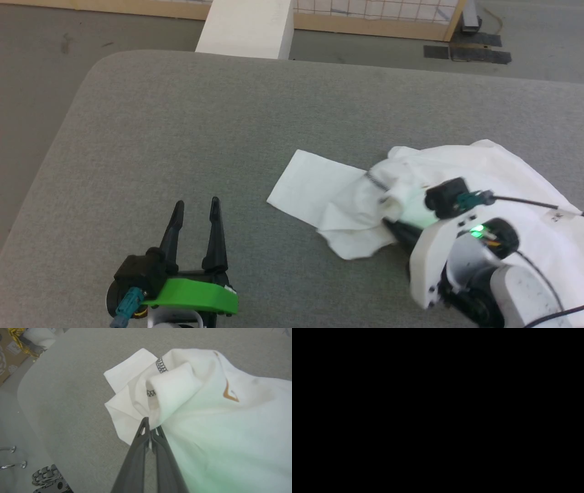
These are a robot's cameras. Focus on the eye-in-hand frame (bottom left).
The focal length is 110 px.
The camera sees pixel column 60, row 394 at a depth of twenty-two centimetres.
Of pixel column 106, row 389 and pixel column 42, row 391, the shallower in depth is pixel column 106, row 389.
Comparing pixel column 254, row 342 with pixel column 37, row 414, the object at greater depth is pixel column 37, row 414.
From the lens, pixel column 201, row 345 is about nineteen centimetres away.
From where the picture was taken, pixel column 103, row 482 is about fourteen centimetres away.
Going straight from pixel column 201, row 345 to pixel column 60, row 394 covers twenty-nine centimetres.
